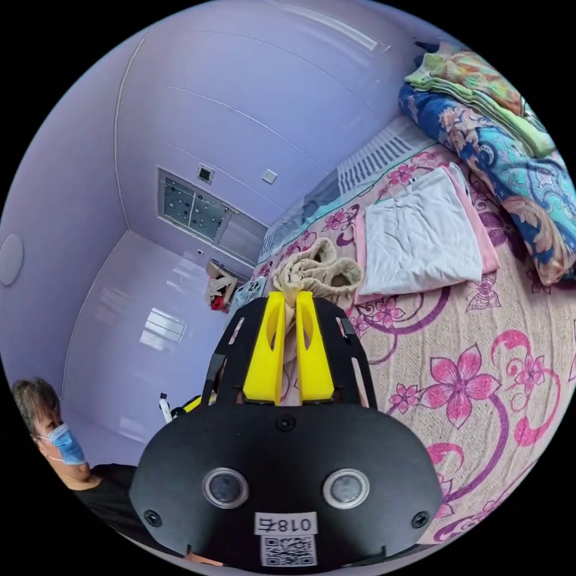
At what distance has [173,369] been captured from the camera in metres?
2.093

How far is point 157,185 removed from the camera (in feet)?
4.239

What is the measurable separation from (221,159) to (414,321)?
5.073 feet

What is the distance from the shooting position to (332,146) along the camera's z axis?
32.39 inches

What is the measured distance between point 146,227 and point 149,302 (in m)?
1.165

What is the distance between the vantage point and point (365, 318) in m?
0.359

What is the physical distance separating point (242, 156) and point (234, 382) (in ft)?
4.736

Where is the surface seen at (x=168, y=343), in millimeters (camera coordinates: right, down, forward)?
(-1851, 786, 2161)

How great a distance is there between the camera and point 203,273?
2736 millimetres

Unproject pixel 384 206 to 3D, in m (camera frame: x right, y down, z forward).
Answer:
(0.283, -0.250, 0.411)

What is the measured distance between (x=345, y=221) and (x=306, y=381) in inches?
25.68

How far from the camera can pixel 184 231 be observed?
193.5 centimetres

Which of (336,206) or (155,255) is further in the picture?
(155,255)

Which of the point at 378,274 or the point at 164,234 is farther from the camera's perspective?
the point at 164,234

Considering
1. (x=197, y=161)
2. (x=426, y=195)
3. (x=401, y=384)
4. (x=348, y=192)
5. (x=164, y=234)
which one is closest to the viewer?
(x=401, y=384)

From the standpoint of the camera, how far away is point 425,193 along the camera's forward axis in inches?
11.45

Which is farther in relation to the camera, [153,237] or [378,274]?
[153,237]

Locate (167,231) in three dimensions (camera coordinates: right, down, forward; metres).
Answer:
(-1.755, -0.885, 1.990)

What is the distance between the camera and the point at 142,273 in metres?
2.126

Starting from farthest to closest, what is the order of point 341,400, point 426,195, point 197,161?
point 197,161, point 426,195, point 341,400

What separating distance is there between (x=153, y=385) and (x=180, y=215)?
2.447m

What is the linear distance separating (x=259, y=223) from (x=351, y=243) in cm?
133.5

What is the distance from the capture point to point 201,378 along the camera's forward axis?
7.543ft
